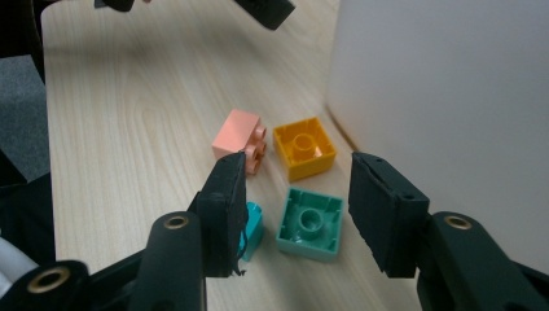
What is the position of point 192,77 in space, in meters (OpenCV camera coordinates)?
(-0.071, -0.068, 0.245)

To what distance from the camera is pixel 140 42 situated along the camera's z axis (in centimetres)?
27.2

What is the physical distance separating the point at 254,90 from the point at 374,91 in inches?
4.39

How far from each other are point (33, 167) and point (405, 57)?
46.21 inches

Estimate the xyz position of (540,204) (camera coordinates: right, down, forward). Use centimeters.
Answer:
(9.0, 1.7, 9.4)

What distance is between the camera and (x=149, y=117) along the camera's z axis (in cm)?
21.9

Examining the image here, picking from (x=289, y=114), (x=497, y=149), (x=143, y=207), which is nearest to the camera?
(x=497, y=149)

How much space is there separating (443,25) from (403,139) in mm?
60

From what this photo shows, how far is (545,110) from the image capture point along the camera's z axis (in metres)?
0.083

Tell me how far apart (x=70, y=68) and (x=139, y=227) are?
178 mm

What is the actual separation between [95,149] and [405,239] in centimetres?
21.0

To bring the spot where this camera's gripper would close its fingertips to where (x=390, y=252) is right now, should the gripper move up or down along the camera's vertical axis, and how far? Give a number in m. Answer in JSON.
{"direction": "down", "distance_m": 0.019}

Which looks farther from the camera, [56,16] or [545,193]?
[56,16]

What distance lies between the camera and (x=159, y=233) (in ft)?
0.211

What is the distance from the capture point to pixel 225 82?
0.792 ft

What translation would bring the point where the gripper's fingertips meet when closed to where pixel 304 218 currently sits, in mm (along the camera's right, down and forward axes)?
(8, 29, 44)

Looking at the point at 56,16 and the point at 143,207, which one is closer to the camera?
the point at 143,207

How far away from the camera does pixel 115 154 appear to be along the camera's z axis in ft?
0.655

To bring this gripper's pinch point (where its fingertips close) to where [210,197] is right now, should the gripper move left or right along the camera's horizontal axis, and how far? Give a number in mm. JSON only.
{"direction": "left", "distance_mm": 25}

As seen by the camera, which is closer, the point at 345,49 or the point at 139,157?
the point at 345,49

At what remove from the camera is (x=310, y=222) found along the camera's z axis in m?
0.158

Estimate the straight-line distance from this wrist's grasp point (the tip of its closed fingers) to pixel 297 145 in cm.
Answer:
7.2

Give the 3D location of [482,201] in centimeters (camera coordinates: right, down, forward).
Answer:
(8.7, 1.9, 11.6)

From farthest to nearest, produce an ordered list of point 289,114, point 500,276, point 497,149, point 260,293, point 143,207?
point 289,114
point 143,207
point 260,293
point 497,149
point 500,276

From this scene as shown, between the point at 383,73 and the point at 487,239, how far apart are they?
10.0 cm

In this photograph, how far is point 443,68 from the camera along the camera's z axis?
109 millimetres

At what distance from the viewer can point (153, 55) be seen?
0.261 meters
